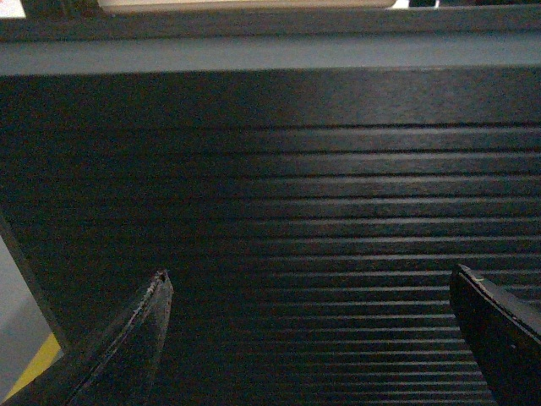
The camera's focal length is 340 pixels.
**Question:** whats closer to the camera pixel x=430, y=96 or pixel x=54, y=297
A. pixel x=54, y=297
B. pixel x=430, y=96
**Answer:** B.

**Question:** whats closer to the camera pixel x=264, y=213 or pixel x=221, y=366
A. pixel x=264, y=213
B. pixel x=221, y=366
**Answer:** A.

